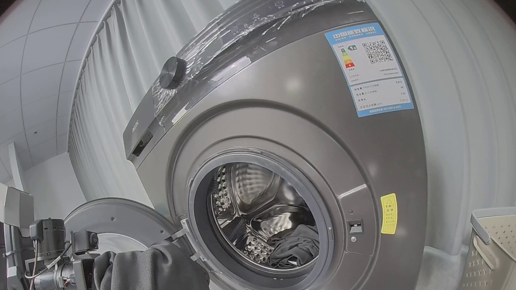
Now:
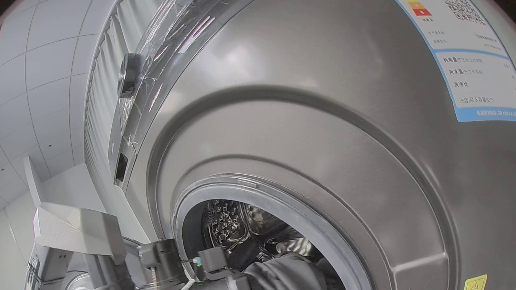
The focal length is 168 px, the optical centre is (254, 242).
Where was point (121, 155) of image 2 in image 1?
[147, 133]
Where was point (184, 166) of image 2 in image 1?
[208, 142]
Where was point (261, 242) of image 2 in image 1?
[248, 220]
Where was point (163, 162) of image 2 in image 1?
[189, 138]
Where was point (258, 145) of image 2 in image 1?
[263, 130]
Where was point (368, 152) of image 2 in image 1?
[317, 134]
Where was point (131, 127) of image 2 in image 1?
[165, 111]
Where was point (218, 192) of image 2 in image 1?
[234, 157]
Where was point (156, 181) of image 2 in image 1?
[179, 153]
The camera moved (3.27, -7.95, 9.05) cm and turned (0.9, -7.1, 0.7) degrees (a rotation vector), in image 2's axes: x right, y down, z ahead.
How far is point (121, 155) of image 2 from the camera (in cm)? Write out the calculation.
In image 1: (147, 133)
Lens distortion: too large to triangulate
Estimated depth: about 22.7 cm
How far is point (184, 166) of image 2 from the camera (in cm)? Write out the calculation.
In image 1: (208, 142)
Lens distortion: too large to triangulate
Estimated depth: about 17.5 cm
